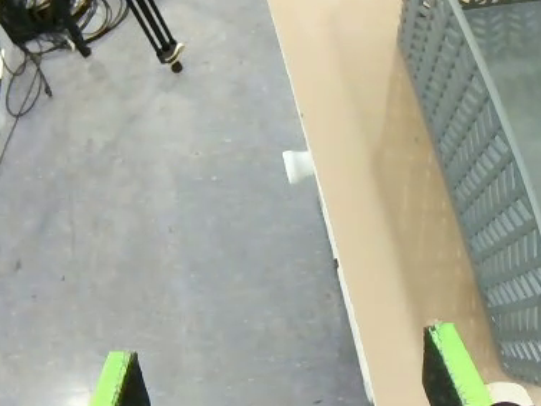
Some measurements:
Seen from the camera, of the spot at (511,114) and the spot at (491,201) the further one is the spot at (511,114).
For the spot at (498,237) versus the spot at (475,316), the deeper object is the spot at (475,316).
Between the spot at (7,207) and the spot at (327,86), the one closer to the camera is the spot at (327,86).
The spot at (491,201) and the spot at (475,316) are 95 millimeters apart.
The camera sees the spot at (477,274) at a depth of 318 millimeters.
